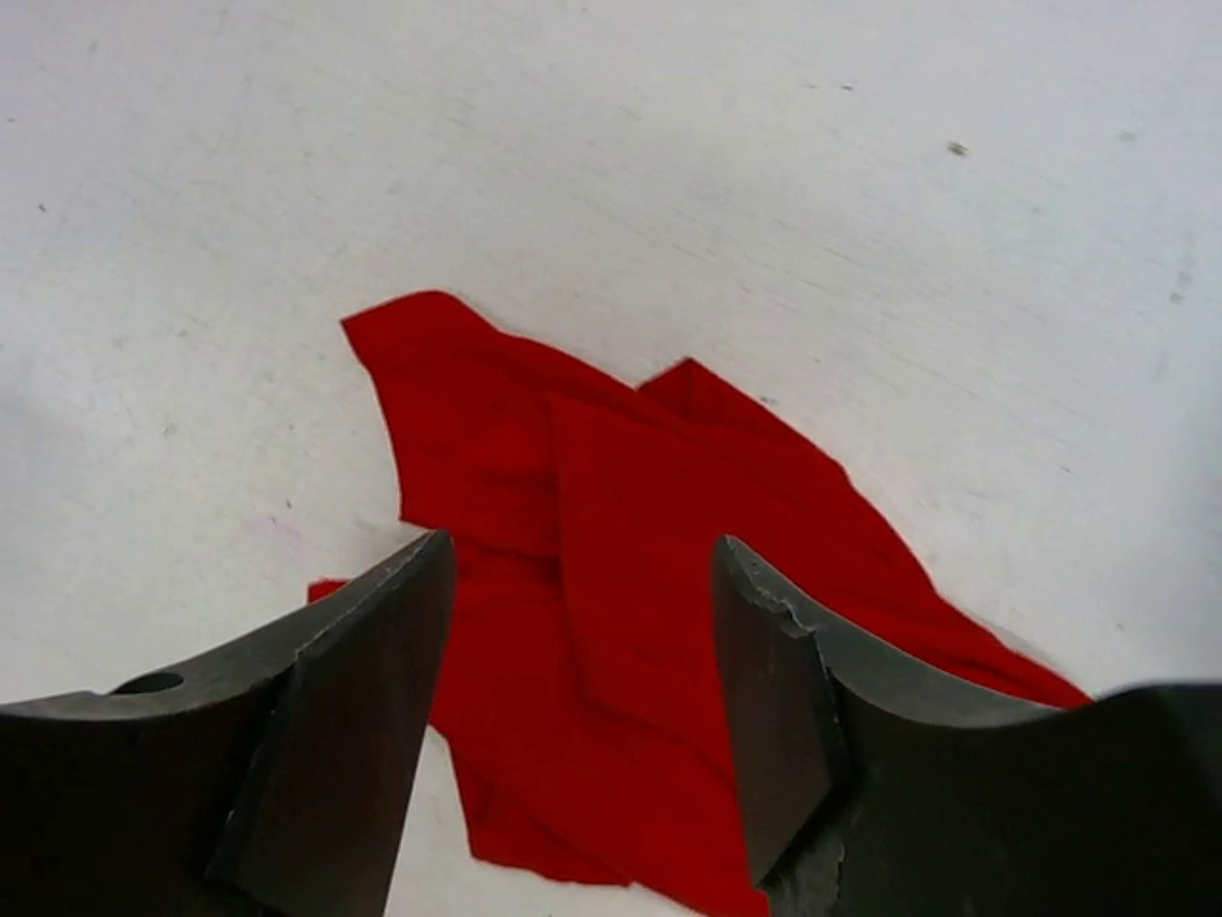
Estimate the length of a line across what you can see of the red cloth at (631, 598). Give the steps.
Physical size ≈ 20.3 cm
Edge pixels: (458, 783), (789, 430)
Apparent size = √((789 − 458)² + (783 − 430)²) = 484 px
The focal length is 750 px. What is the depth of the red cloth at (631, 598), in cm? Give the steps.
Distance from the camera = focal length × physical size ÷ apparent size = 750 × 20.3 ÷ 484 = 31.5 cm
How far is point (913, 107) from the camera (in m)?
0.330
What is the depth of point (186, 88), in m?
0.349
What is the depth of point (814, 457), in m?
0.310
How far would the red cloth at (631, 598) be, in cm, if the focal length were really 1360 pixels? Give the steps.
Distance from the camera = focal length × physical size ÷ apparent size = 1360 × 20.3 ÷ 484 = 57.0 cm
